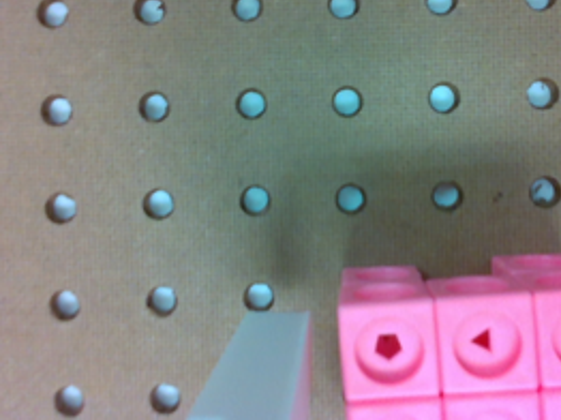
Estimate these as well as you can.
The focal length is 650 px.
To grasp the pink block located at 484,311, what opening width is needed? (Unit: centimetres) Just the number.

1.9

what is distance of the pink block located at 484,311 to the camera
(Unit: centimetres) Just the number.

13.2

